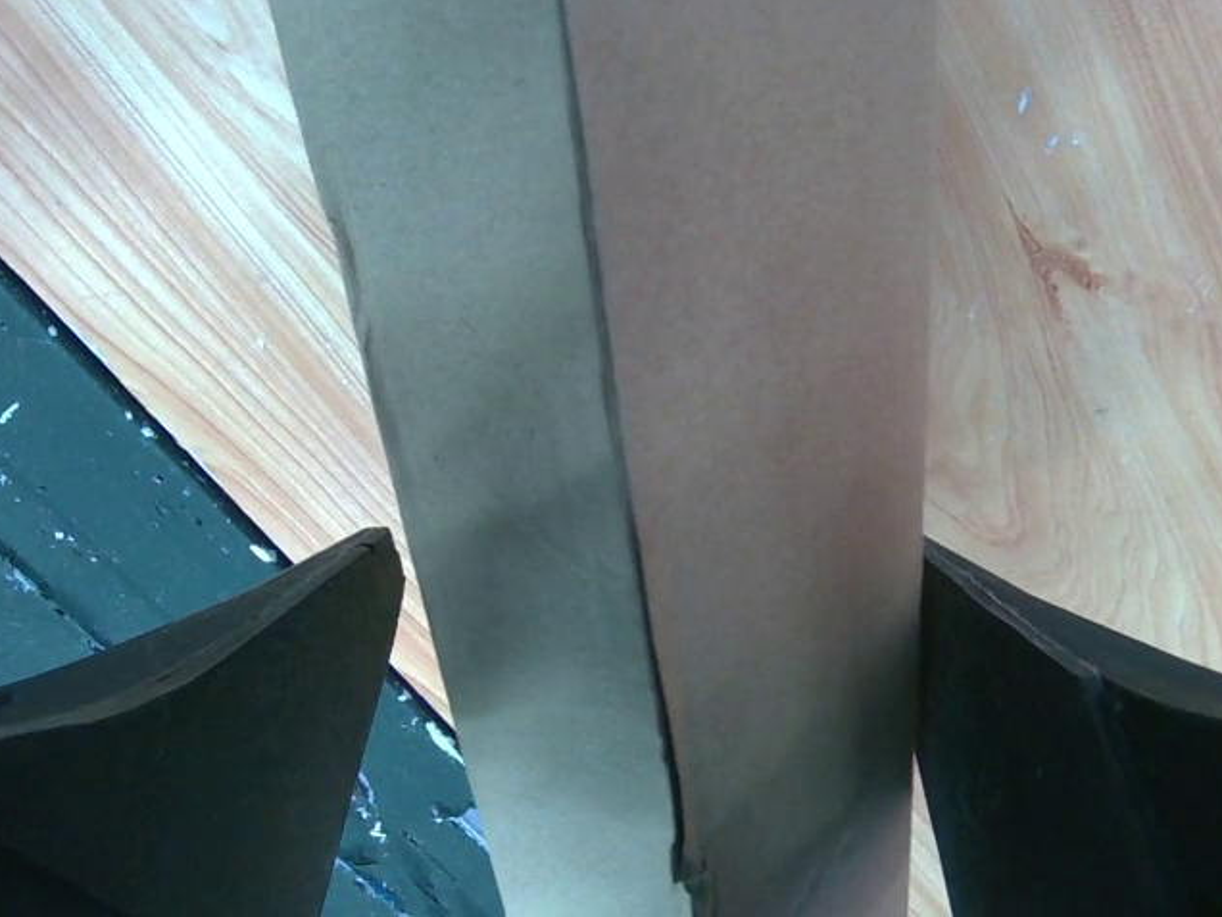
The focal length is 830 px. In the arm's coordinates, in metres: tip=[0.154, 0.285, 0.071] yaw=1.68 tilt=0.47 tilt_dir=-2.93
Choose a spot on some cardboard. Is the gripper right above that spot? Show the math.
Cardboard: at (621, 172)
Where the gripper would land: (606, 550)
Error right in the picture ≈ 0.008 m
Error up in the picture ≈ 0.070 m
Picture right, in the arm's axes = (cos(yaw), sin(yaw)) = (cos(1.68), sin(1.68)) = (-0.109, 0.994)
Picture up, in the arm's axes = (-sin(yaw), cos(yaw)) = (-0.994, -0.109)
Move = error right × picture right + error up × picture up = 0.008 × (-0.109, 0.994) + 0.070 × (-0.994, -0.109) = (-0.070, 0.000) m
Target = tip + move = (0.154, 0.285) + (-0.070, 0.000) = (0.084, 0.285) m
Length of the move = √((-0.070)² + 0.000²) = 0.070 m
Lined up (within 0.02 m)? 0.070 ≥ 0.02, so no
